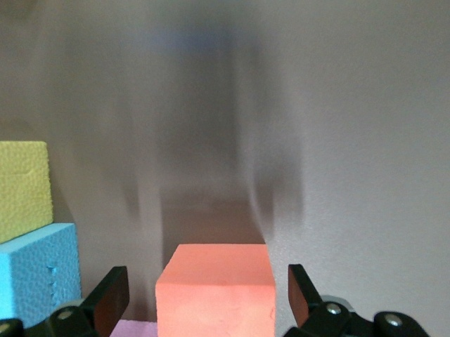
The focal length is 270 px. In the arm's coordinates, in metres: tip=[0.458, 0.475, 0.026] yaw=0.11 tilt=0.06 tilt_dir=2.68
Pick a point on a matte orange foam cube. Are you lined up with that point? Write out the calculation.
Matte orange foam cube: pixel (216, 289)
Where the gripper would land: (208, 268)
Offset right in the picture: about 0.008 m
Offset up in the picture: about 0.004 m
Picture right, in the arm's axes = (cos(yaw), sin(yaw)) = (cos(0.11), sin(0.11)) = (0.994, 0.110)
Picture up, in the arm's axes = (-sin(yaw), cos(yaw)) = (-0.110, 0.994)
Move = offset right * picture right + offset up * picture up = 0.008 * (0.994, 0.110) + 0.004 * (-0.110, 0.994) = (0.008, 0.005) m
Target = tip + move = (0.458, 0.475) + (0.008, 0.005) = (0.466, 0.480) m
Length of the move = sqrt(0.008^2 + 0.005^2) = 0.009 m
Lined up (within 0.02 m)? 0.009 < 0.02, so yes
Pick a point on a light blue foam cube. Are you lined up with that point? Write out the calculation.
Light blue foam cube: pixel (38, 269)
Where the gripper would land: (208, 268)
Offset right in the picture: about -0.104 m
Offset up in the picture: about -0.001 m
Picture right, in the arm's axes = (cos(yaw), sin(yaw)) = (cos(0.11), sin(0.11)) = (0.994, 0.110)
Picture up, in the arm's axes = (-sin(yaw), cos(yaw)) = (-0.110, 0.994)
Move = offset right * picture right + offset up * picture up = -0.104 * (0.994, 0.110) + (-0.001) * (-0.110, 0.994) = (-0.103, -0.012) m
Target = tip + move = (0.458, 0.475) + (-0.103, -0.012) = (0.355, 0.463) m
Length of the move = sqrt((-0.103)^2 + (-0.012)^2) = 0.104 m
Lined up (within 0.02 m)? 0.104 >= 0.02, so no
